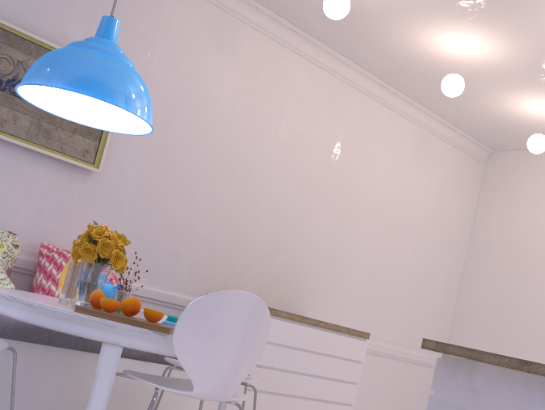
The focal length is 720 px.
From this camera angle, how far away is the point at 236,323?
261cm

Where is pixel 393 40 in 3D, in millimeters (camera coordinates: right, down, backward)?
(878, -1190, -5245)

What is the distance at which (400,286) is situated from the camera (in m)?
6.45

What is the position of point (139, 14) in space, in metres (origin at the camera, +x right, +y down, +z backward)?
(-0.85, -1.21, -4.67)

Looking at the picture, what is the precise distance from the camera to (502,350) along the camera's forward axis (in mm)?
6497

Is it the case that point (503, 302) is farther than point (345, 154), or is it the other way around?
point (503, 302)

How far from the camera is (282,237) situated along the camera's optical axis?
5.51 m

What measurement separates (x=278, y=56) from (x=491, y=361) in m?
3.25

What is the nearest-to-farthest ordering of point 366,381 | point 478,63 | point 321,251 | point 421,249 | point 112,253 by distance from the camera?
point 112,253 → point 478,63 → point 321,251 → point 366,381 → point 421,249

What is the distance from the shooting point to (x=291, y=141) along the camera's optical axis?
18.2 feet

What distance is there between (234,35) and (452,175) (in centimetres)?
280

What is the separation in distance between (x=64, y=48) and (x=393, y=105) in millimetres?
3914

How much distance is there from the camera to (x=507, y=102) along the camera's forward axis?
587 centimetres

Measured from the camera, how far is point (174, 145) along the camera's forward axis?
486cm

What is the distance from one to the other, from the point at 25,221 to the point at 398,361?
12.1 ft

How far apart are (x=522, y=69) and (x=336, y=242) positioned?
1.94 m

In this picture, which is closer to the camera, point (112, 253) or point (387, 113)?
point (112, 253)

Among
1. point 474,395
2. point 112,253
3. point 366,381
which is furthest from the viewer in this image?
point 366,381

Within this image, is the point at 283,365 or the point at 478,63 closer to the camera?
the point at 283,365

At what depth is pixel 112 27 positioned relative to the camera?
2989mm

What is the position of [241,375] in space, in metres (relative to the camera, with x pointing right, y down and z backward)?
(-0.12, 0.64, -2.68)

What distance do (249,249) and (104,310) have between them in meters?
2.70

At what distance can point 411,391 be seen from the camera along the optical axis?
6604 millimetres
